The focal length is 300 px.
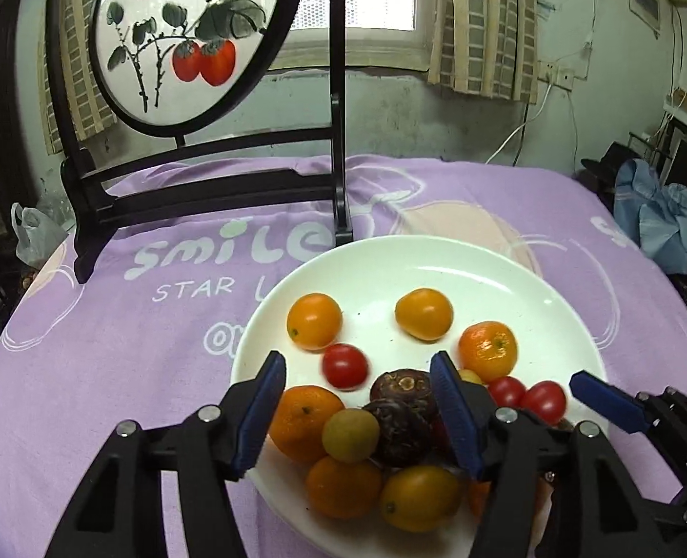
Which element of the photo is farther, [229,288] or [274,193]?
[274,193]

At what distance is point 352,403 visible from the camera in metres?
0.179

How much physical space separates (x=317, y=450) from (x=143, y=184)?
478mm

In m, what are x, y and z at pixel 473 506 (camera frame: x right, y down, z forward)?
(0.065, 0.117, 0.110)

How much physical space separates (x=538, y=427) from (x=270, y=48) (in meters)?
0.275

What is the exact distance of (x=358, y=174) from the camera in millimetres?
401

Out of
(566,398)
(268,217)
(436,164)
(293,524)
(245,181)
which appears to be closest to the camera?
(293,524)

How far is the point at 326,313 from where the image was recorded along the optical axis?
0.626 ft

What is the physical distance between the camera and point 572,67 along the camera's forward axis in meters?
0.620

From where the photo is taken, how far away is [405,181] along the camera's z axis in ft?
1.242

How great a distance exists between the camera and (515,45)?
0.512 metres

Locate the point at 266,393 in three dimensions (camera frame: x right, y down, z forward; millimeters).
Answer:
(-27, 39, 95)

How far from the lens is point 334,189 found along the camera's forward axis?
285 millimetres

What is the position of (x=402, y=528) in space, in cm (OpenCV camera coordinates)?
(2.6, 11.4, 10.0)

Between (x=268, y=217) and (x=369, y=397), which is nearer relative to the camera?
(x=369, y=397)

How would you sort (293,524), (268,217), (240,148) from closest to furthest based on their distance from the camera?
(293,524) < (240,148) < (268,217)

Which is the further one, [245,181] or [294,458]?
[245,181]

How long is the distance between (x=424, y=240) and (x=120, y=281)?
318 millimetres

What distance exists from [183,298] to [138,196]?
0.174 meters

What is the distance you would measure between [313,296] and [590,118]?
1272 mm

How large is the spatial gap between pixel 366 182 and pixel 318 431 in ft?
1.069

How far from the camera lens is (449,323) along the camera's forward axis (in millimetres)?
199

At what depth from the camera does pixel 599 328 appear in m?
0.196
